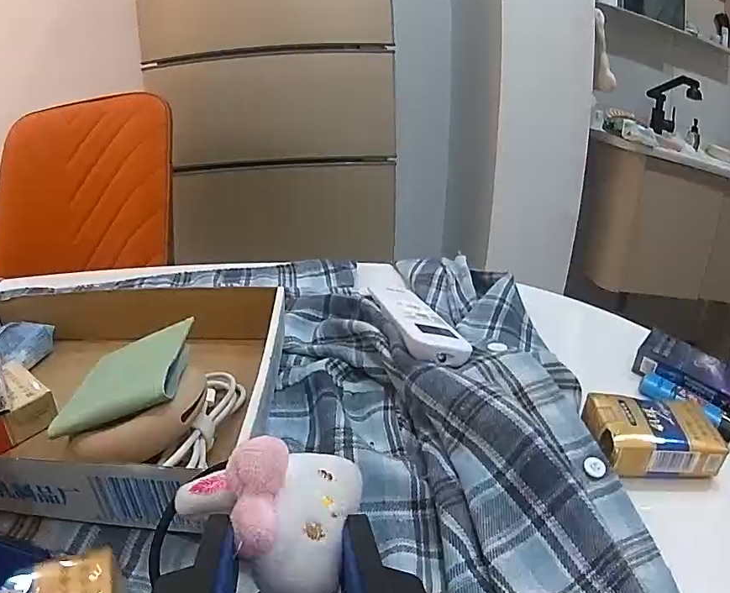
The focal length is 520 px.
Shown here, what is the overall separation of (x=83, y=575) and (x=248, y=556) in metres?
0.103

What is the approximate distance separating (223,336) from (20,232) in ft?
1.804

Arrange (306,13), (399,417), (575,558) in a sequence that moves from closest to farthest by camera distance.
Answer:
(575,558)
(399,417)
(306,13)

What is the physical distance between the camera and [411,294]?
412 mm

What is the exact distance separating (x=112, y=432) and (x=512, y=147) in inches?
44.74

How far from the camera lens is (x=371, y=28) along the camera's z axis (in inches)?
37.88

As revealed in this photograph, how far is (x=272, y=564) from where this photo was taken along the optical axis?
0.097 metres

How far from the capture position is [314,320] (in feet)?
1.250

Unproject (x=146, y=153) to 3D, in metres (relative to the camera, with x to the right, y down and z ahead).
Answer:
(-0.268, -0.193, 0.602)

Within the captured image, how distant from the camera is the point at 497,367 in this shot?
0.963 ft

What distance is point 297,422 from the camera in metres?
0.277

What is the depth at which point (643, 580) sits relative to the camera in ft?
0.583

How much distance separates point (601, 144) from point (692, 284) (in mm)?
508

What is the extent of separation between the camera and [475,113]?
130.1 cm

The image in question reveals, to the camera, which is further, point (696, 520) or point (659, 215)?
point (659, 215)

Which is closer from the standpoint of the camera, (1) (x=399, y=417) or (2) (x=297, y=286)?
(1) (x=399, y=417)

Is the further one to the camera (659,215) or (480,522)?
(659,215)

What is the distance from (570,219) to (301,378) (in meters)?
1.118

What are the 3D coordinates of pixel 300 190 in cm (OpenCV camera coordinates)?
(-13.3, -23.1, 109.2)

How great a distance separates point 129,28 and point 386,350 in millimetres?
1518

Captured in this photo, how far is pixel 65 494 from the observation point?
183 mm

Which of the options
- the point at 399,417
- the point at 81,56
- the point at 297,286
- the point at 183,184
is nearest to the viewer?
the point at 399,417

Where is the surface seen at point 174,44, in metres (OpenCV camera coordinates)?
(-0.365, -0.542, 0.933)
